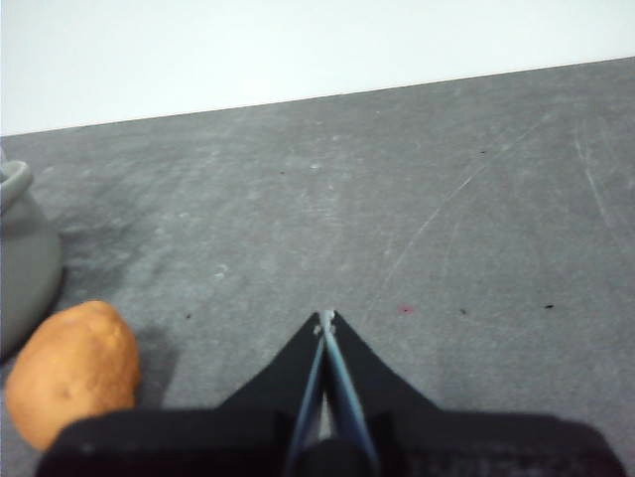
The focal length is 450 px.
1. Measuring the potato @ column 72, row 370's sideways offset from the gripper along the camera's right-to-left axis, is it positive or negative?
Positive
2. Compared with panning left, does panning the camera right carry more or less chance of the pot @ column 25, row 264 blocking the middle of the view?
Less
